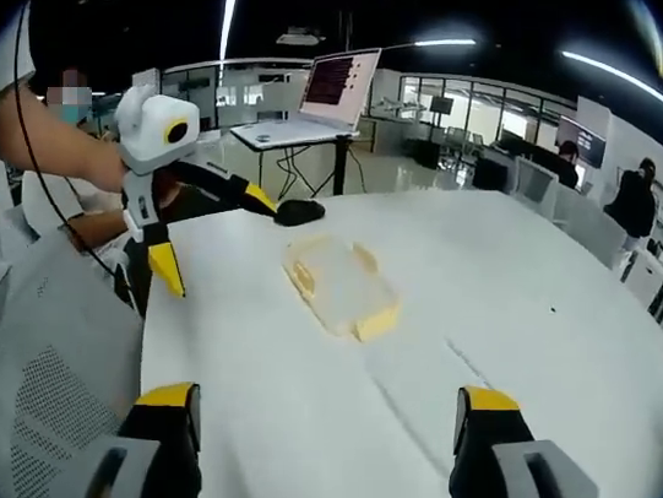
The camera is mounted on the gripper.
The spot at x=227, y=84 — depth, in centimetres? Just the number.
419.1

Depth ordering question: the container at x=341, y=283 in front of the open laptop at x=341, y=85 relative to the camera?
yep

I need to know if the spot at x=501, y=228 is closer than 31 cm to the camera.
nope

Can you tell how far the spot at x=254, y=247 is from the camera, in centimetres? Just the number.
41.0

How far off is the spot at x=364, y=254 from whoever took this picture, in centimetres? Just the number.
36.3

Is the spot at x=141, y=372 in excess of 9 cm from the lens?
yep

